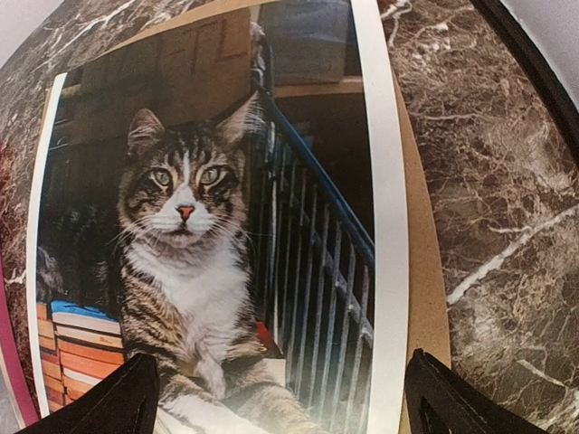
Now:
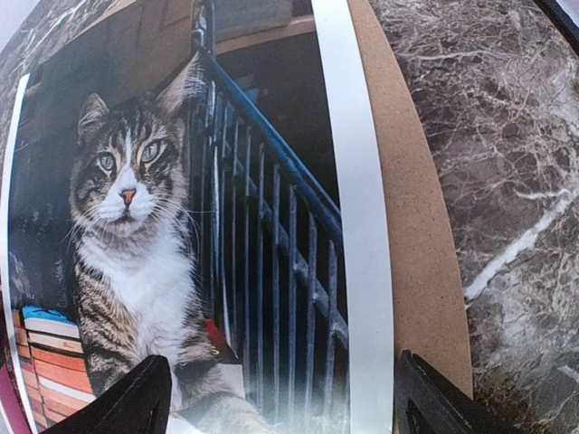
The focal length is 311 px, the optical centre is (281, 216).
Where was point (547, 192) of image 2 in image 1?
[514, 228]
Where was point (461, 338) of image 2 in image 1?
[444, 334]
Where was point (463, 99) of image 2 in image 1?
[456, 154]
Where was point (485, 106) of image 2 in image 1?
[472, 160]
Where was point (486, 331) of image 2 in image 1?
[461, 328]
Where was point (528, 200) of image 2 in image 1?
[498, 233]
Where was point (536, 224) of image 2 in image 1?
[503, 251]
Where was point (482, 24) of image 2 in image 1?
[478, 91]
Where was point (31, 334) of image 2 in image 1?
[59, 328]
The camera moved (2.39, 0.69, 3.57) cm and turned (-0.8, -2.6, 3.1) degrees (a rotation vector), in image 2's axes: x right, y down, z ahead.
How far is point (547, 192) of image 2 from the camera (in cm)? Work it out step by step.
Same point in image 1: (514, 228)
Lens distortion: too large to triangulate
Depth ≈ 9.0 cm
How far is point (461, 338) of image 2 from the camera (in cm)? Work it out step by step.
Same point in image 1: (444, 334)
Lens distortion: too large to triangulate
Depth ≈ 9.1 cm
